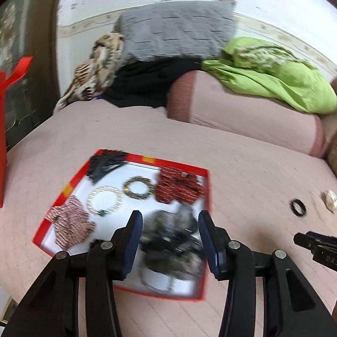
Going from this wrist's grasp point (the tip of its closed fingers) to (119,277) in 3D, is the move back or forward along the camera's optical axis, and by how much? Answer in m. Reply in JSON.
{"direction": "back", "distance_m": 0.067}

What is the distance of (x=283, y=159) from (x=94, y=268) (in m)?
0.621

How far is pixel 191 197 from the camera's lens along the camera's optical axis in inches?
10.96

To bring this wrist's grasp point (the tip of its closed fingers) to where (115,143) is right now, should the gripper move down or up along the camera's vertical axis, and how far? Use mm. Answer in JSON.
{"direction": "up", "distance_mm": 111}

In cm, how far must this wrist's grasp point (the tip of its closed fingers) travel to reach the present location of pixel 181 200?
15.7

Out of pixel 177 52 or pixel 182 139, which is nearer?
pixel 182 139

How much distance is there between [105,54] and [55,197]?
69.3 cm

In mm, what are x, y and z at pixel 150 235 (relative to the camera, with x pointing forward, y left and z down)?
(190, 23, 86)

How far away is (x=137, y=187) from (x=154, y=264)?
172 mm

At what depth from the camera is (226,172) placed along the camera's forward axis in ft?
1.272

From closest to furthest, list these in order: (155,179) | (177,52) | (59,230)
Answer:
1. (59,230)
2. (155,179)
3. (177,52)

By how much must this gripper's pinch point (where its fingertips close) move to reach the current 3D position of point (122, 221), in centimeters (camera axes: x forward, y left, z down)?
(11.9, 7.9, 5.0)

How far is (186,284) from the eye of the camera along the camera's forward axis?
179 mm

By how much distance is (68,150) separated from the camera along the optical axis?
1.305ft

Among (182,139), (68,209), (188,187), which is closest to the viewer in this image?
(68,209)

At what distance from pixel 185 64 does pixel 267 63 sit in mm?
361

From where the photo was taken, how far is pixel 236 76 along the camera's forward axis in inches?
19.59

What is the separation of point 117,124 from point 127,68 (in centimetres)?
35.0

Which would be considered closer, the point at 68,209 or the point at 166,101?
the point at 68,209

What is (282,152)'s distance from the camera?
51.7 centimetres

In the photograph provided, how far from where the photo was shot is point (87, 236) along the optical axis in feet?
0.687

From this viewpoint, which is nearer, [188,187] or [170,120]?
[188,187]

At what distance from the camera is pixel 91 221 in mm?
228

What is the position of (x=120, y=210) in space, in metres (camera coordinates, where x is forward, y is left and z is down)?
(0.265, 0.084, 0.074)

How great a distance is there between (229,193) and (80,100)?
795 mm

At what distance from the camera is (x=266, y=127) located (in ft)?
1.843

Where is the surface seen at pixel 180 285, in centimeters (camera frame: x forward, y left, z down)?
(17.7, -1.6, 16.2)
